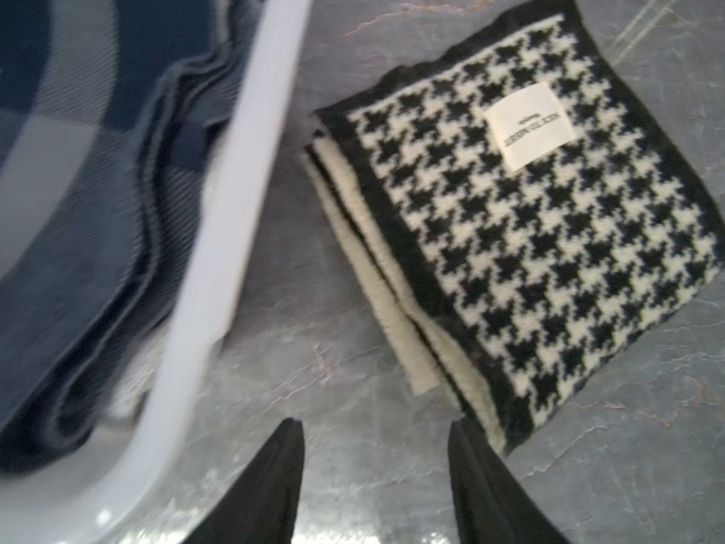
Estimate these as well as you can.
> Distance from the end of the fingers to the scarf @ (30, 187), please. [m] Answer in a sentence.
The distance separating the scarf @ (30, 187) from the fingertips is 0.185 m.
> side-to-side offset of the black-and-white houndstooth cloth @ (524, 225) from fingertips
[m] Answer in a sentence.
I need to move sideways to line up with the black-and-white houndstooth cloth @ (524, 225), and the move is 0.087 m to the right.
> Q: Based on the wrist camera image, which vertical direction must the end effector shift to point directly at the black-and-white houndstooth cloth @ (524, 225)? Answer in a sentence.
From the wrist cam's viewpoint, getting the tool on the black-and-white houndstooth cloth @ (524, 225) means going up.
> What distance is the black-and-white houndstooth cloth @ (524, 225) from the camera at? [m] Answer in a sentence.
The black-and-white houndstooth cloth @ (524, 225) sits 0.174 m from the camera.
